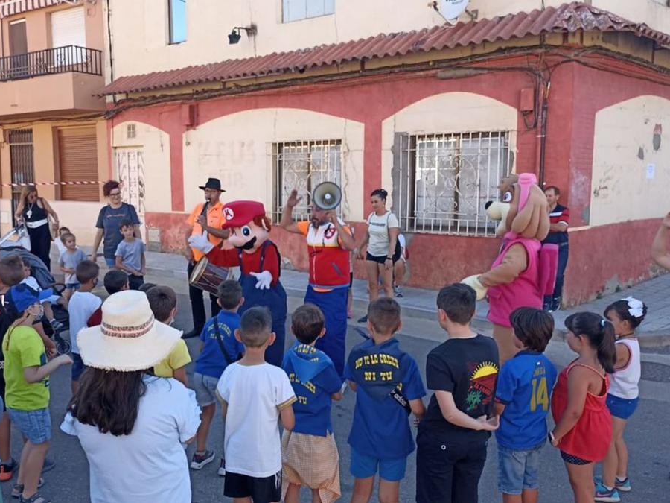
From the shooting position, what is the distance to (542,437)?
3269 millimetres

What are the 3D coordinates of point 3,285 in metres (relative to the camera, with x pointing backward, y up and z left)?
(-3.95, -0.21, 2.12)

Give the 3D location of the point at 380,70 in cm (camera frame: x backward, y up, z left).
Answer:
(-988, 281, -70)

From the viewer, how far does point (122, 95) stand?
1386cm

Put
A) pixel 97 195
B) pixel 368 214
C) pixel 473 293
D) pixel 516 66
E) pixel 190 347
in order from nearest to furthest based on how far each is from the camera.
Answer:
1. pixel 473 293
2. pixel 190 347
3. pixel 516 66
4. pixel 368 214
5. pixel 97 195

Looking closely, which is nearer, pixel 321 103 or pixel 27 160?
pixel 321 103

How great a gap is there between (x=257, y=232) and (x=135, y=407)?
3272 mm

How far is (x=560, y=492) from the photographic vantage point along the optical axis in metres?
3.94

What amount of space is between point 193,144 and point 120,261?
6020 millimetres

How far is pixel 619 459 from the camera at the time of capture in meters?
3.93

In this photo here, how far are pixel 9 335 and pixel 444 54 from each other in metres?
7.35

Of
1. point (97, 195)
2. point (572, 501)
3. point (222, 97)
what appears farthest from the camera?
point (97, 195)

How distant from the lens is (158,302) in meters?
3.86

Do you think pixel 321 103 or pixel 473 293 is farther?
pixel 321 103

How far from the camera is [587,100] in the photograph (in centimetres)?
850

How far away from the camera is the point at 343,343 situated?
5.43m

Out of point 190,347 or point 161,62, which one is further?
point 161,62

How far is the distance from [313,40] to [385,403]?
8.90m

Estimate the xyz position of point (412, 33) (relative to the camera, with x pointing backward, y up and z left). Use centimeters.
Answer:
(-958, 328, -116)

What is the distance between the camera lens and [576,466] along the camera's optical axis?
3.37 m

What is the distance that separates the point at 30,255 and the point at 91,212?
8210 millimetres

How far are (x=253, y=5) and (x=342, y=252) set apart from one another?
7.70 m

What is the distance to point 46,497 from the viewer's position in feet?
12.3
